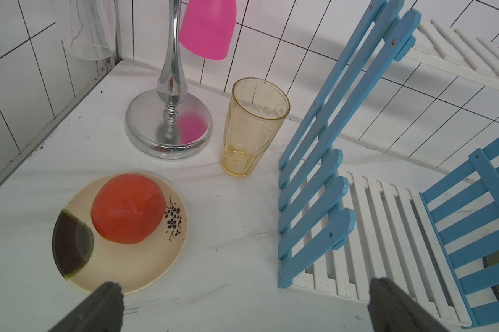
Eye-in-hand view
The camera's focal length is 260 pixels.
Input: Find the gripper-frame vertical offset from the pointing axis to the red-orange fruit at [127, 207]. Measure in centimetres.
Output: 9.7cm down.
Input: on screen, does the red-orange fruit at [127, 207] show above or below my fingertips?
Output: Above.
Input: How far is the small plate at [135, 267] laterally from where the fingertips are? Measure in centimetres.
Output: 11.6cm left.
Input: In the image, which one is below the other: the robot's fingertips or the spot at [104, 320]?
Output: The spot at [104, 320].
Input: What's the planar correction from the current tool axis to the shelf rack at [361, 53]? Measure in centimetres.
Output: 13.7cm right; 4.5cm up.
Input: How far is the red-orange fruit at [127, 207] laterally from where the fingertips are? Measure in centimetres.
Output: 11.6cm left.
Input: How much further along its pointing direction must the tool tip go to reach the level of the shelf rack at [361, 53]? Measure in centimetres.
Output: Approx. 22.5cm.
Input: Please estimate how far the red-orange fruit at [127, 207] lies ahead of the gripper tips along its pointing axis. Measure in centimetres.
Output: Approx. 15.9cm.
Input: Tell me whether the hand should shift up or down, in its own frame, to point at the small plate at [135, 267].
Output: Down.
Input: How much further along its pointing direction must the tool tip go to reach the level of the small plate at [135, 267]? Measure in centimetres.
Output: Approx. 14.6cm.
